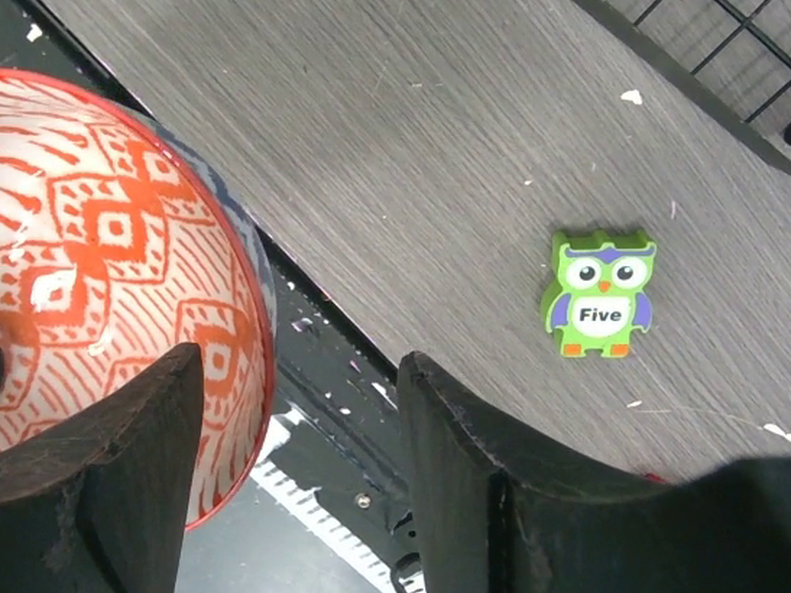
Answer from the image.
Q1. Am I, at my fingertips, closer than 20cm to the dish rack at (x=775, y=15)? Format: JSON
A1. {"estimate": false}

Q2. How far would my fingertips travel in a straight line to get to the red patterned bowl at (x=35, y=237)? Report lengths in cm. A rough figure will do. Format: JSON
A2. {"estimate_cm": 9}

